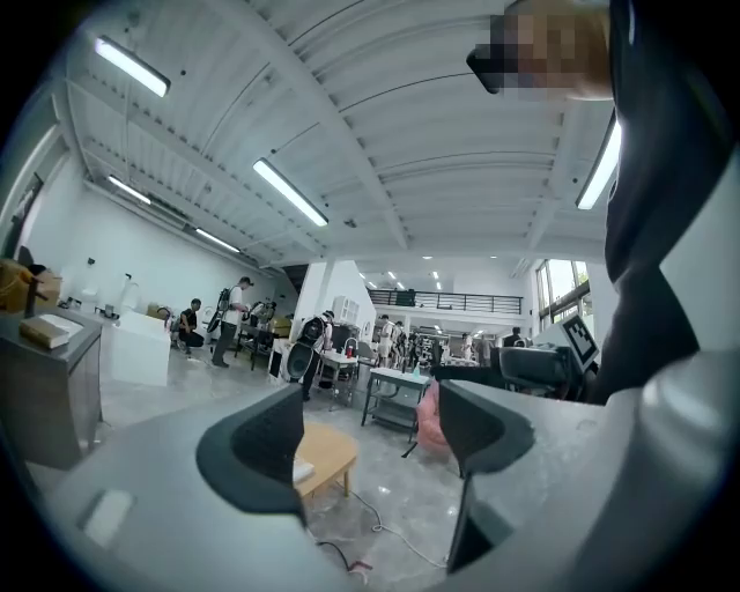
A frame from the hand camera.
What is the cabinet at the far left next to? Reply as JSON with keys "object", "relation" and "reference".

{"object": "cabinet", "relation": "next to", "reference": "white box-like block"}

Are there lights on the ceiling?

Yes, several long ones.

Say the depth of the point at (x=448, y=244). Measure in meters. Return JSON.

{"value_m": 2.45}

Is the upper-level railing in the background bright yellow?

No, the railing is dark.

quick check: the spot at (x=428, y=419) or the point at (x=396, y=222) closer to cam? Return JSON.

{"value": "spot at (x=428, y=419)"}

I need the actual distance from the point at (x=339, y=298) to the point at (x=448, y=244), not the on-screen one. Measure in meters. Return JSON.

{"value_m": 3.15}

